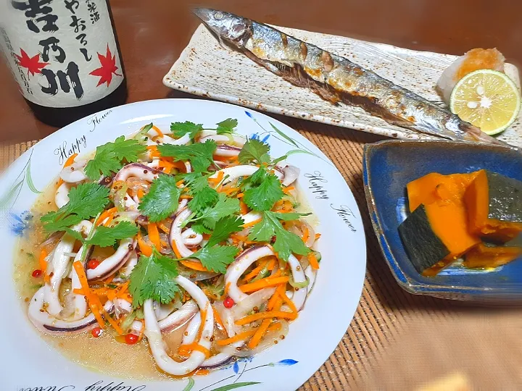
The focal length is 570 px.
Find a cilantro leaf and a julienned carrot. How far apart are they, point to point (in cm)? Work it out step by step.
Cilantro leaf: at (77, 207), depth ≈ 31.1 cm
Julienned carrot: at (88, 293), depth ≈ 29.3 cm
Difference in the image plane ≈ 4.5 cm
Depth difference = 31.1 − 29.3 = 1.8 cm
Total distance = √(difference in the image plane² + depth difference²) = √(4.5² + 1.8²) = 4.8 cm
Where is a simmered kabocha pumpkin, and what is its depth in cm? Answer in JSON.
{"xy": [437, 221], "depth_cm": 32.0}
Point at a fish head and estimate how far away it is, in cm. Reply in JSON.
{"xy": [224, 24], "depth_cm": 51.0}
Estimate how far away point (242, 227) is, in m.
0.302
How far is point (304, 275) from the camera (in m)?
0.307
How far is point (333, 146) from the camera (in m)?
0.416
